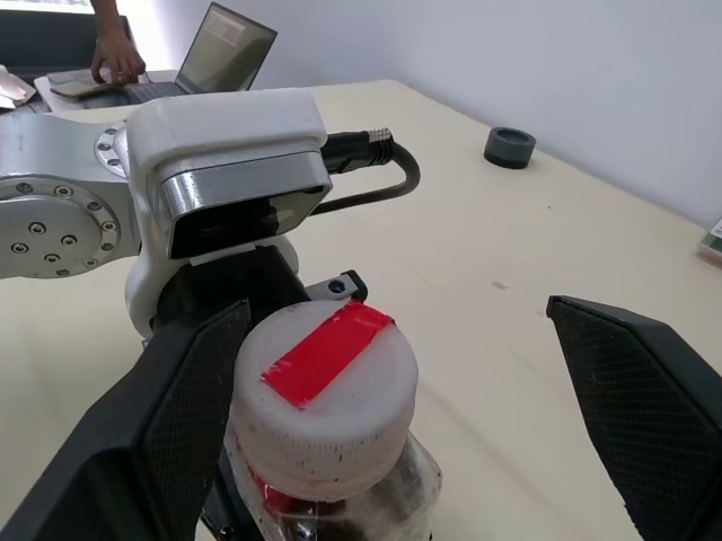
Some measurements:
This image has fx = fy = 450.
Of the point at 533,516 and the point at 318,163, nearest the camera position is the point at 318,163.
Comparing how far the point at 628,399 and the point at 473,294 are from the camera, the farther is the point at 473,294.
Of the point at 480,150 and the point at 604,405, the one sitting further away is the point at 480,150.
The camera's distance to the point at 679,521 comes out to 6.3 cm.
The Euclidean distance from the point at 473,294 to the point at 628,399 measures 31.1 cm.
